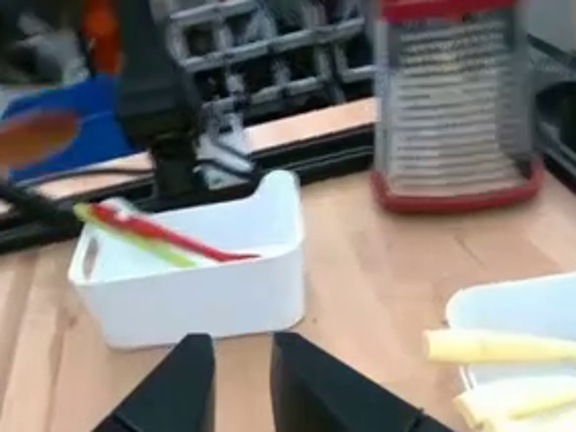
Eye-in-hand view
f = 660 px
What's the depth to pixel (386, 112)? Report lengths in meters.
0.637m
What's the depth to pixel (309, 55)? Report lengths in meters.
2.394m
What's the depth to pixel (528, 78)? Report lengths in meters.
0.621m
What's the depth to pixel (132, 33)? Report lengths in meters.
0.650m
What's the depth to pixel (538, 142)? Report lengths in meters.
0.666m
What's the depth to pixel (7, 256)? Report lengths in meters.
0.725m
